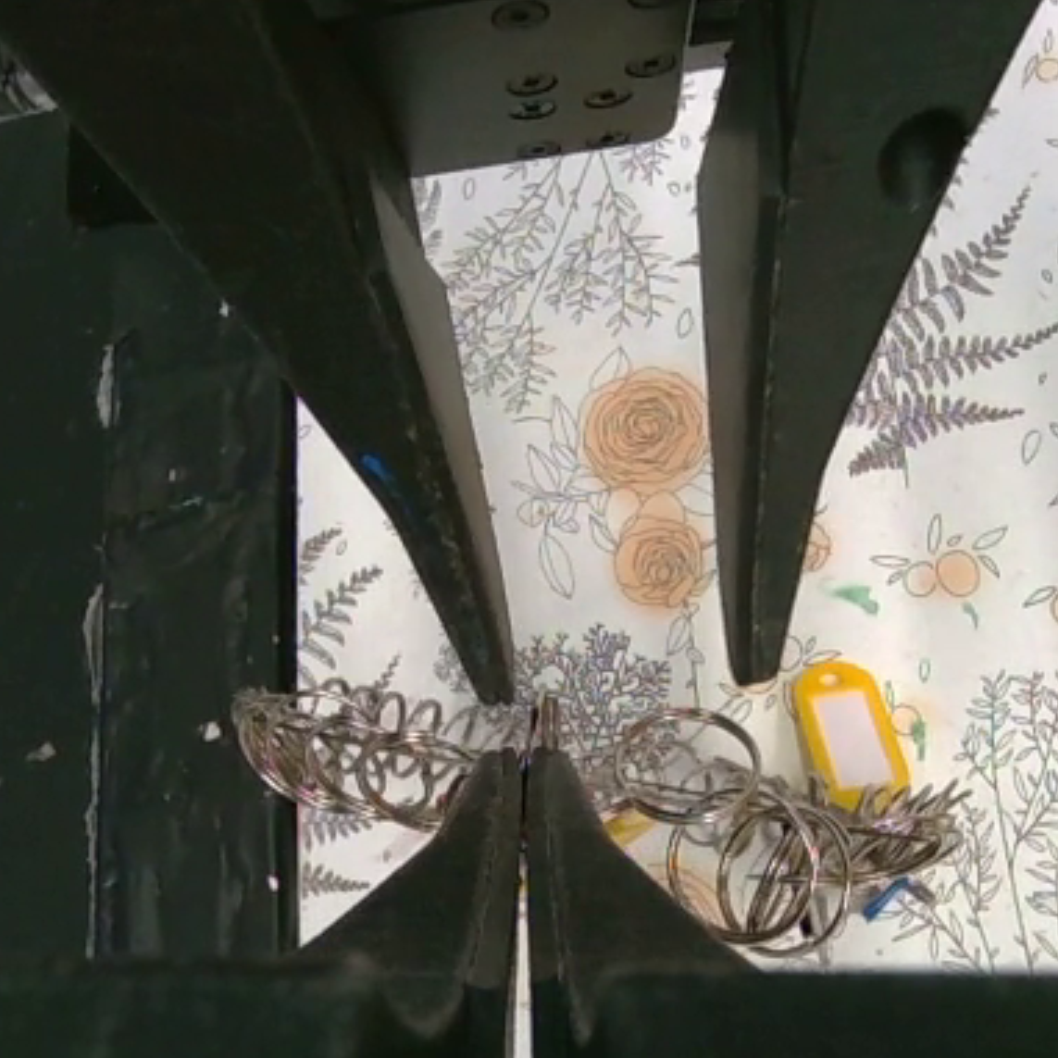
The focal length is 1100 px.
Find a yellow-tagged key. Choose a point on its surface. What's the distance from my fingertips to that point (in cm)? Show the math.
Where the fingertips would meet: pixel (526, 777), depth ≈ 14.9 cm
Yellow-tagged key: pixel (842, 720), depth ≈ 28.7 cm
Forward = object depth - fingertip depth = 28.7 - 14.9 = 13.8 cm
Right of the fingertips ≈ 8.2 cm
Down from the fingertips ≈ 0.3 cm
Distance = √(forward² + right² + down²) = √(13.8² + 8.2² + 0.3²) = 16.1 cm
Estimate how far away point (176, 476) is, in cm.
36.6
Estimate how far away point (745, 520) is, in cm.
13.5
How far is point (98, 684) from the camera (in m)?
0.356
